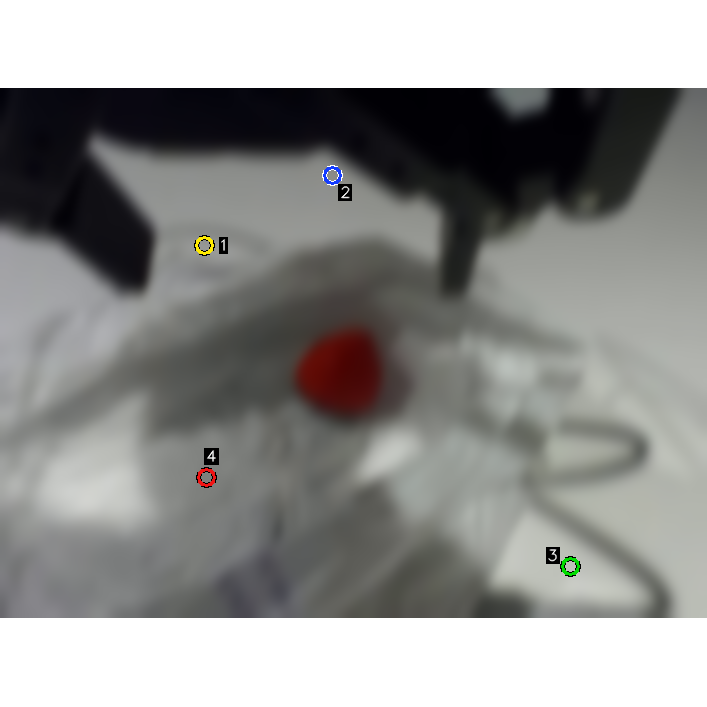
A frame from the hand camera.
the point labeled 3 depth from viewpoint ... 9.4 inches.
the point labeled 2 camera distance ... 17.9 inches.
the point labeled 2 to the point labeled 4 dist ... 11.2 inches.
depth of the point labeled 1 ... 16.3 inches.
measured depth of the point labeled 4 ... 10.7 inches.
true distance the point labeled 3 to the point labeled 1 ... 12.8 inches.
